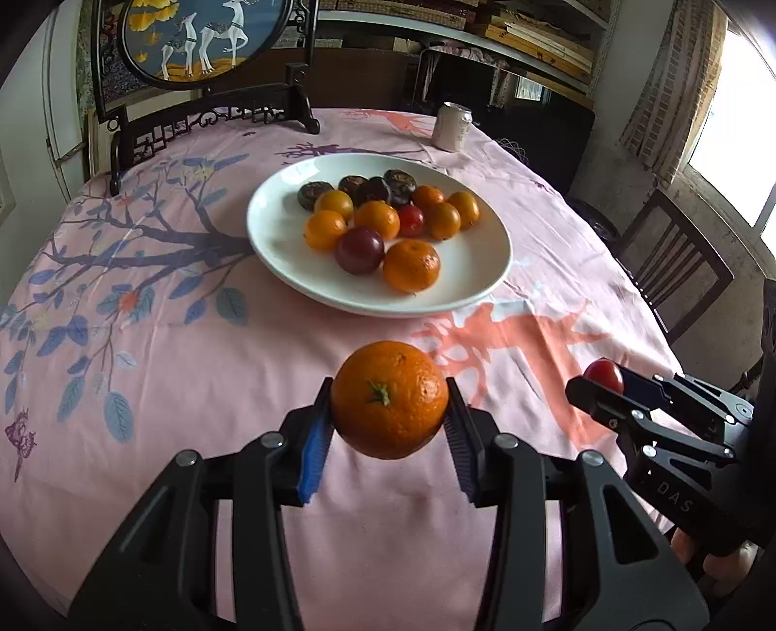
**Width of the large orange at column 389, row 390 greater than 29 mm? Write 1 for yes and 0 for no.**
1

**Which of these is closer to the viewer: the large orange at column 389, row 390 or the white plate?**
The large orange is closer to the camera.

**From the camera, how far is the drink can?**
Looks like 447 mm.

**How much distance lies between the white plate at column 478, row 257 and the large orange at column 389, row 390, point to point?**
They're about 220 mm apart.

